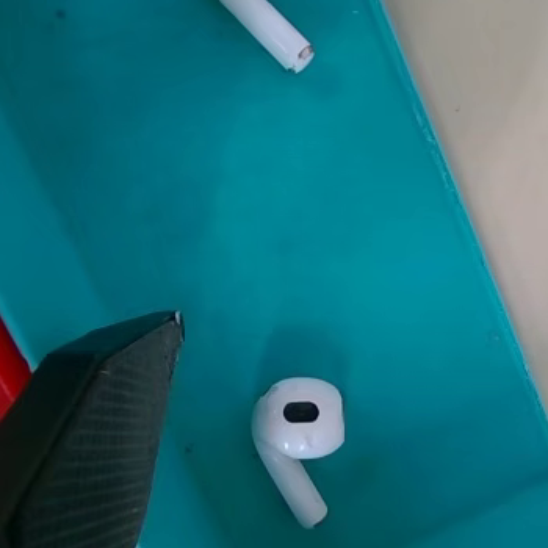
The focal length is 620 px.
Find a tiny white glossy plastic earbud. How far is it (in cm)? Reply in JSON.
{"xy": [296, 443], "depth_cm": 17.3}
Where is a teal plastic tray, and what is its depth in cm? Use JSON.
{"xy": [154, 216], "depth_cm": 19.3}
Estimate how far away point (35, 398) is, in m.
0.07
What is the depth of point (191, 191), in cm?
17.8
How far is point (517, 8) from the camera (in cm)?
19.2
